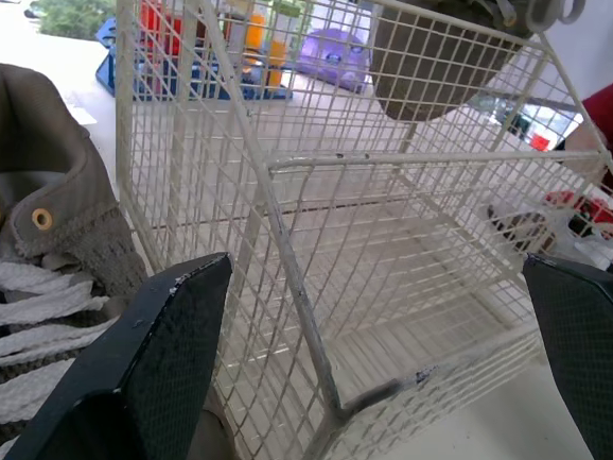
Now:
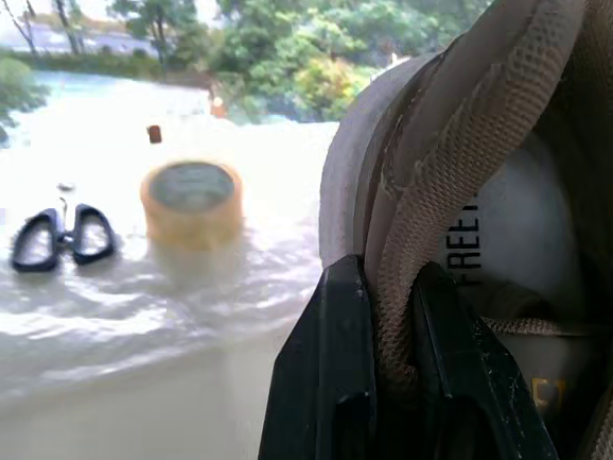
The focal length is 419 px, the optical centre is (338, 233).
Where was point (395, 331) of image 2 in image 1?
moved
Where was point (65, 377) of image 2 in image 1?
out of view
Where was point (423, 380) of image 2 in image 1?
on the gripper
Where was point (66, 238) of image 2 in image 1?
out of view
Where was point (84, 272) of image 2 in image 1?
out of view
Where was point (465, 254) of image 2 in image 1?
out of view
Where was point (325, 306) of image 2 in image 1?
on the gripper
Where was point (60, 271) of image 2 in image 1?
out of view
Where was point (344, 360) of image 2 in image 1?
on the gripper
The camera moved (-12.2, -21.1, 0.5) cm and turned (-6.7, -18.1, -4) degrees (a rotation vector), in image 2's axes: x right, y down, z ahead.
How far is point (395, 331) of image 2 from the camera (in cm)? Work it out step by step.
Same point in image 1: it moved, so can't triangulate
Depth by eye ≈ 7.1 cm
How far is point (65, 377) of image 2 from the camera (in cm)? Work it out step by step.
Same point in image 1: out of view, so can't triangulate
Depth by eye ≈ 27.7 cm
